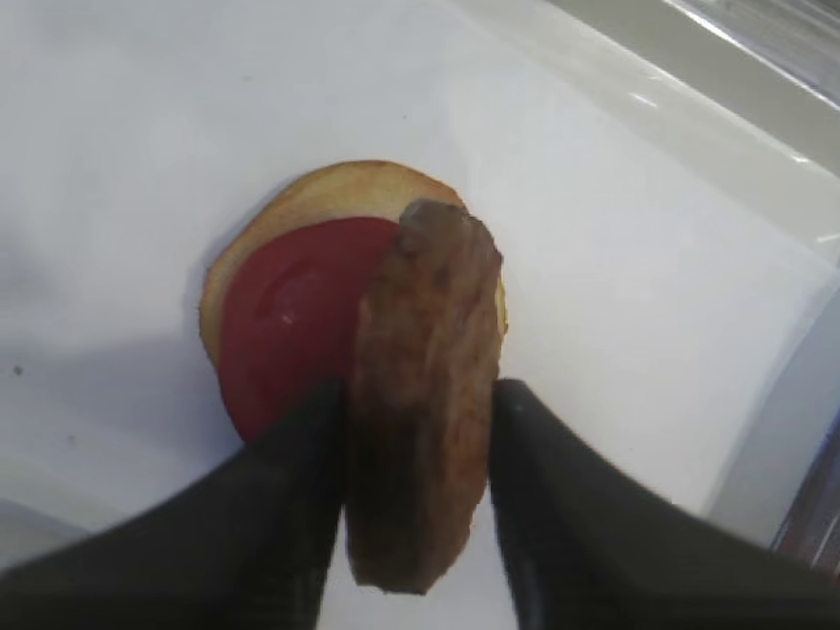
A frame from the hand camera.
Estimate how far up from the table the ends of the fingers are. 9.9 cm.
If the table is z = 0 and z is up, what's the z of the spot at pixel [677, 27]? 1.8 cm.
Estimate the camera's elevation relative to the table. 21.8 cm.
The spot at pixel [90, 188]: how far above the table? 0.0 cm.
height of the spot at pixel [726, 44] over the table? 2.3 cm.
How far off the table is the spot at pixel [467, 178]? 0.0 cm.
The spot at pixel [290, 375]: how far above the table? 2.8 cm.
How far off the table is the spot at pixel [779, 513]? 1.9 cm.
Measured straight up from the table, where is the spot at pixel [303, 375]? 2.8 cm.
